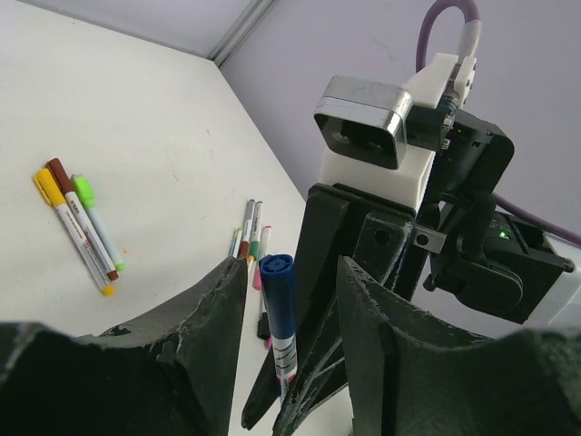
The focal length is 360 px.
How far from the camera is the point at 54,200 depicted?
33.9 centimetres

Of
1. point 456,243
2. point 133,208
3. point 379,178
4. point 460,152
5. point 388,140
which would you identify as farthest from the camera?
point 133,208

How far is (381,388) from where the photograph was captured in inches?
2.67

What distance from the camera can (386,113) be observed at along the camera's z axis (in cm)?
15.5

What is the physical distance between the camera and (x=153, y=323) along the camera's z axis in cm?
7.8

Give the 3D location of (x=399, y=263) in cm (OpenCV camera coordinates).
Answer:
(5.6, 2.2, 18.2)

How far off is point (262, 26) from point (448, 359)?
0.833 m

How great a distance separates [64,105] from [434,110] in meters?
0.431

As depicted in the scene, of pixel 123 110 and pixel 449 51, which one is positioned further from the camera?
pixel 449 51

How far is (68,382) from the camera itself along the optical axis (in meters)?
0.038

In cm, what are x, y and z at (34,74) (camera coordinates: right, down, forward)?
(-30.1, -17.3, 41.2)

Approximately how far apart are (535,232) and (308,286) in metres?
0.197

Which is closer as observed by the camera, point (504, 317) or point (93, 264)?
point (504, 317)

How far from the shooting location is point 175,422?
68 mm

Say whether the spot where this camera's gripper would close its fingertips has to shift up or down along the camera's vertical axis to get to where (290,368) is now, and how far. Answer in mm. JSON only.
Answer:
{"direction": "down", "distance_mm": 49}

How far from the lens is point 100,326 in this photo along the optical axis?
0.315m

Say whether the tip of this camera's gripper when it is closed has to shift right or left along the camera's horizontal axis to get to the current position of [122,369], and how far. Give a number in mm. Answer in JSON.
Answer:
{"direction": "left", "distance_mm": 23}

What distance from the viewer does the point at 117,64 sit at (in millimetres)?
533

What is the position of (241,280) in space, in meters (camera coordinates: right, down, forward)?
(-0.018, 0.021, 0.128)

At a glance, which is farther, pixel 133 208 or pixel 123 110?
pixel 123 110

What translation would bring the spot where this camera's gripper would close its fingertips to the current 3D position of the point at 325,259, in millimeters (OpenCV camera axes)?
(18, 2, 37)

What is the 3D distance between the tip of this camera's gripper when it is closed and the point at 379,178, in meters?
0.076

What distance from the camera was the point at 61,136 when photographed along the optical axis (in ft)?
1.284

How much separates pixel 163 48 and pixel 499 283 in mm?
669

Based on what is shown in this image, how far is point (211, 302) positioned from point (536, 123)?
62.4 cm

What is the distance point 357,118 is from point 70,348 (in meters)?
0.145

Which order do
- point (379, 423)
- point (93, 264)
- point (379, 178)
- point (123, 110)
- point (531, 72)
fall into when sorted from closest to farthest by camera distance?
point (379, 423) < point (379, 178) < point (93, 264) < point (123, 110) < point (531, 72)
